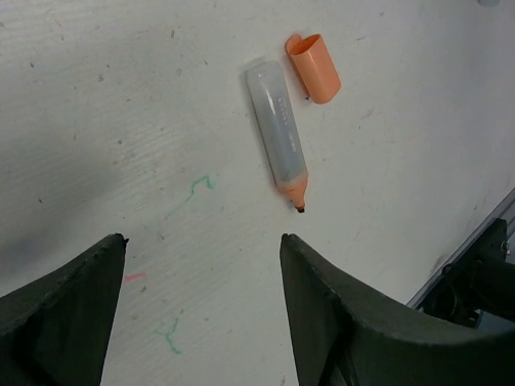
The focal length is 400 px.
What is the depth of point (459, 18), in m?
0.382
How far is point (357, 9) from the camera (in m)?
0.286
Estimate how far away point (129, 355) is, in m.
0.215
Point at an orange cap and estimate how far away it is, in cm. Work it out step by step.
Pixel: (308, 53)
Opposite edges: (300, 36), (331, 100)
Size in pixels = sqrt((331 - 300)^2 + (100 - 36)^2) = 71 px
Actual size: about 4.5 cm
Depth = focal length * actual size / size in pixels = 400 * 4.5 / 71 = 25.4 cm
